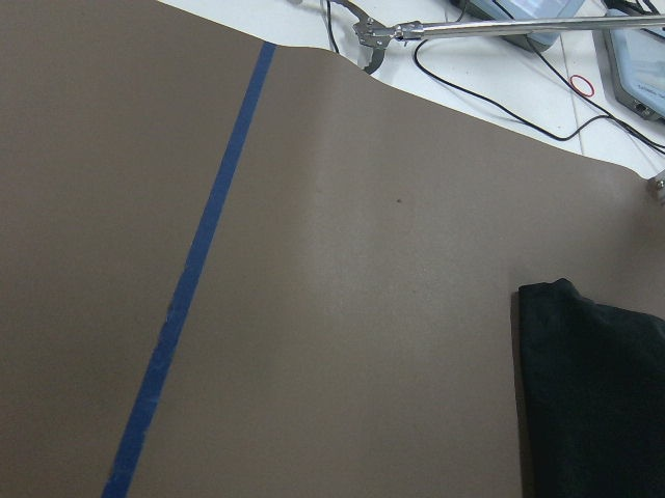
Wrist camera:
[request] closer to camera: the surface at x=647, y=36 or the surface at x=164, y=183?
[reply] The surface at x=164, y=183
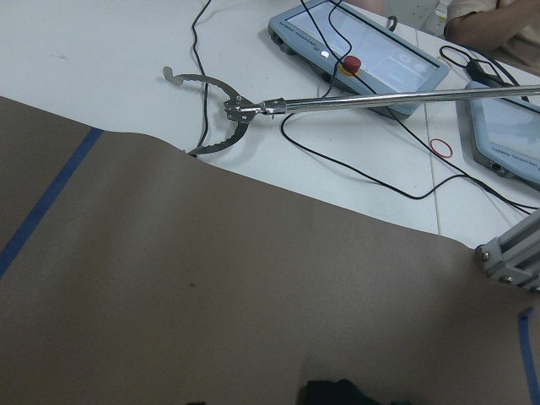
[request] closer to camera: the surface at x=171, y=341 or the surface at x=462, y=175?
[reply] The surface at x=171, y=341
